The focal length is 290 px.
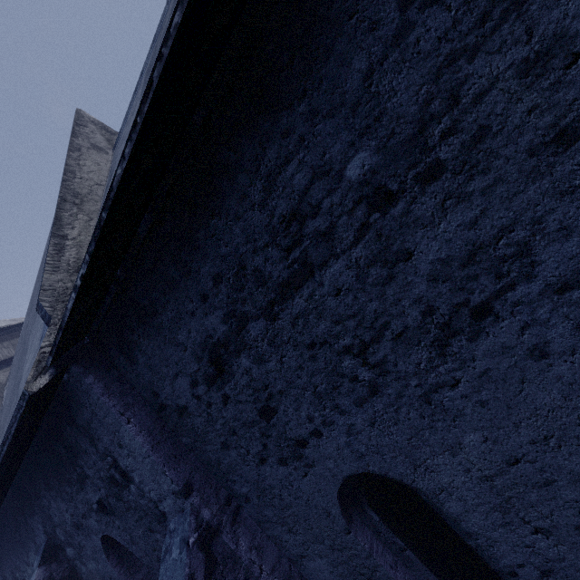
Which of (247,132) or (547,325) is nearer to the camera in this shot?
(547,325)

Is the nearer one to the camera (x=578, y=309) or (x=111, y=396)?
(x=578, y=309)

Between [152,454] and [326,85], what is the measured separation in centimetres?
393

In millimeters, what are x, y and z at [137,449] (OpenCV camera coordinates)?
(-1758, 1841, 3338)

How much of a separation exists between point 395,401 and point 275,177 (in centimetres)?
202

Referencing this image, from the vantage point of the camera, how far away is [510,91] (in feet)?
5.24

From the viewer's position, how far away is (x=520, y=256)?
5.85ft

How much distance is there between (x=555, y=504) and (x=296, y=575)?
283 centimetres

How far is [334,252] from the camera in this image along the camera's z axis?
2209 mm

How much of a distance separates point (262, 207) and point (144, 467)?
3266mm

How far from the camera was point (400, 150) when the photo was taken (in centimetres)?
187

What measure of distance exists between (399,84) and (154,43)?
6.76 m

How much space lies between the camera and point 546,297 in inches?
70.4

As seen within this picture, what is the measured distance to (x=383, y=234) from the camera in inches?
80.4

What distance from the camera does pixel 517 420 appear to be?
205cm

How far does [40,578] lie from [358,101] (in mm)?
8283

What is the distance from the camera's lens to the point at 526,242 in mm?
1753

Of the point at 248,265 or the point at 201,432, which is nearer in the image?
the point at 248,265

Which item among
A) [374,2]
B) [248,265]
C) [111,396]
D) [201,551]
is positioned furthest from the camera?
[111,396]

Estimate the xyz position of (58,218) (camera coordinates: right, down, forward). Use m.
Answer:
(-3.81, -1.17, 4.78)

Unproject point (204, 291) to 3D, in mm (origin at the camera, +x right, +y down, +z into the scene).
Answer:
(-824, 13, 2789)

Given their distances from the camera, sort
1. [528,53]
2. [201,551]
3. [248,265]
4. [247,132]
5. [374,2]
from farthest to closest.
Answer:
[201,551], [248,265], [247,132], [374,2], [528,53]

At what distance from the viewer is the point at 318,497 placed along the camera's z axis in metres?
2.96
